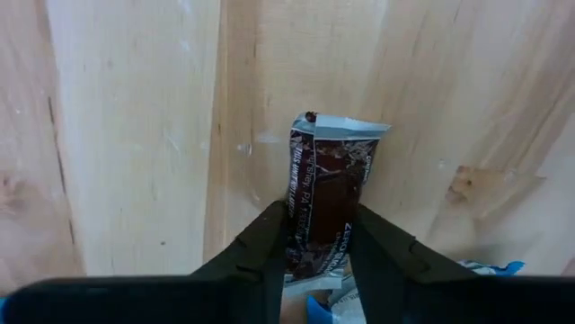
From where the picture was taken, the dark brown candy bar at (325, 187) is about 8.5 centimetres away.
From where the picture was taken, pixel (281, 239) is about 7.9 centimetres away.
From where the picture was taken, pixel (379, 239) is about 7.6 centimetres away.
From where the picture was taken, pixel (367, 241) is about 8.0 centimetres away.
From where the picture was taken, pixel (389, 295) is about 6.8 centimetres away.
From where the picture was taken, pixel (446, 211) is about 10.9 centimetres away.
